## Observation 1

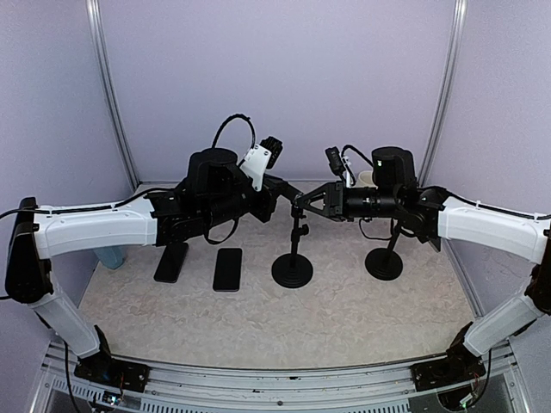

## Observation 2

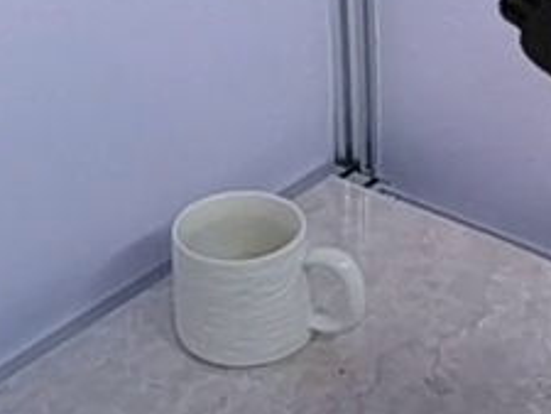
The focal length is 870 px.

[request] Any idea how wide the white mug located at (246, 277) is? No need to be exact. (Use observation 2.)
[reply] Somewhere near 12 centimetres.
